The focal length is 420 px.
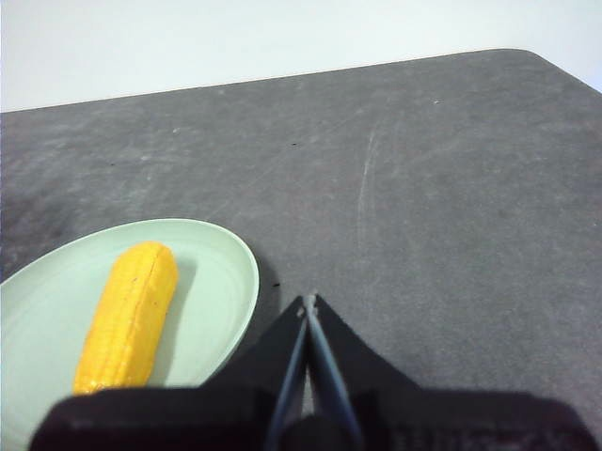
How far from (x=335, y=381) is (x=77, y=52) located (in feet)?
2.69

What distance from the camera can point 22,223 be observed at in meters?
0.43

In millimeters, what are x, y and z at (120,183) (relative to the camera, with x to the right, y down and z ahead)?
(-210, -46, 476)

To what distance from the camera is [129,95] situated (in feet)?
2.51

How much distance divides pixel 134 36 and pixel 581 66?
0.76 meters

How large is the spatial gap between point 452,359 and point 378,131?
1.062 ft

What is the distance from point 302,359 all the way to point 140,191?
0.40m

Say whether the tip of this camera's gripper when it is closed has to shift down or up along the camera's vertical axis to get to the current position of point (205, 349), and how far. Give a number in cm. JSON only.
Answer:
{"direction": "down", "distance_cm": 5.2}

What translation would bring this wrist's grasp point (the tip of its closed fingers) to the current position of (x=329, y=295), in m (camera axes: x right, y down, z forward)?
(0.015, 0.023, 0.159)

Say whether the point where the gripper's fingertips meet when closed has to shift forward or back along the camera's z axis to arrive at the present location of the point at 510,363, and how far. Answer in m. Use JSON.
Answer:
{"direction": "forward", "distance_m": 0.100}

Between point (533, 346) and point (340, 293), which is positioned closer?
point (533, 346)

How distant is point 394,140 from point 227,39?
39.3 centimetres

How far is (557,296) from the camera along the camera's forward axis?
26.7 centimetres

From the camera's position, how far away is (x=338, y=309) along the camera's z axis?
28.1 centimetres

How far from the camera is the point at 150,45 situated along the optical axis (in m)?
0.72

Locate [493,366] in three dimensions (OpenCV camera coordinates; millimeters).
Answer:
(101, 78, 233)

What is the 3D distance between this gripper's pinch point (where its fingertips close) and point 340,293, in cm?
16.3

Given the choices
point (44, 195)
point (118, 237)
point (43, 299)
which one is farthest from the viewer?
point (44, 195)

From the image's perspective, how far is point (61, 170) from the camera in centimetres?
52.7

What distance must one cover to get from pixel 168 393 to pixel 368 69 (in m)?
0.72

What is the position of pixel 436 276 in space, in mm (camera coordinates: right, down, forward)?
(89, 36, 295)

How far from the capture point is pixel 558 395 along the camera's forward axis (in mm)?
216

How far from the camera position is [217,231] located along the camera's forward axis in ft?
1.08

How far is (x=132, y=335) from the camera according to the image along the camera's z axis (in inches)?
9.35

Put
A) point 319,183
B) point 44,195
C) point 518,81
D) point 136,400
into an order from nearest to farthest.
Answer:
point 136,400, point 319,183, point 44,195, point 518,81

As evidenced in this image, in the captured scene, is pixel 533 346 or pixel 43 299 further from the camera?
pixel 43 299

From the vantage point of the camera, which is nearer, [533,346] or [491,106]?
[533,346]
